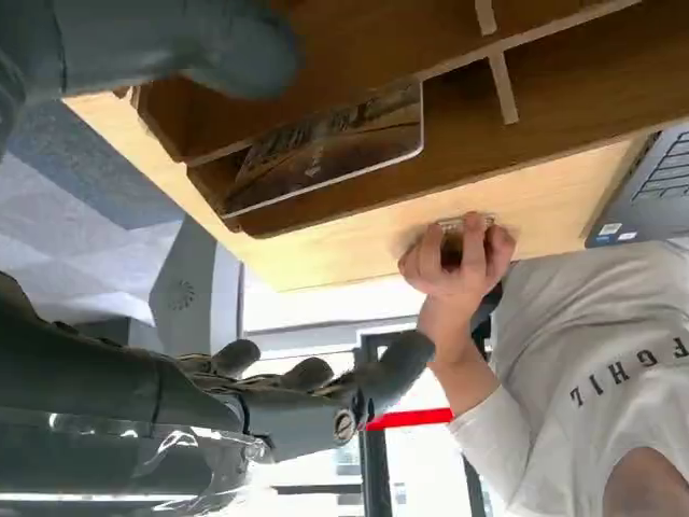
which one closer to camera, the picture card at <327, 145> or the point at <544, 455>? Reply in plain English. The picture card at <327, 145> is closest.
Estimate how far from the lens the point at <269, 257> is. Reply in plain English. About 20.4 inches.
Let me know the depth of the point at <136, 214>. Reply in plain English. Approximately 68.1 inches.
